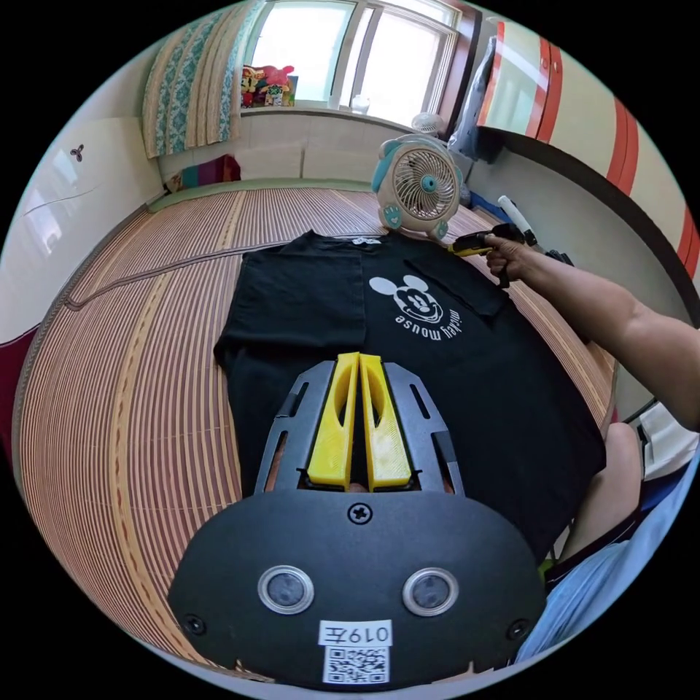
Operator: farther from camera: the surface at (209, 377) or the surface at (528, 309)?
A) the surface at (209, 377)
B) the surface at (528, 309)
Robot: B
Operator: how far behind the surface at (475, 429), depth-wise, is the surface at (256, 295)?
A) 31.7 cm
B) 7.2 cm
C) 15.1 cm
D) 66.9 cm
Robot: B
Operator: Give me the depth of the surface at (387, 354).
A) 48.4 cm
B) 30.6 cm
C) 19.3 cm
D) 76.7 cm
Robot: B
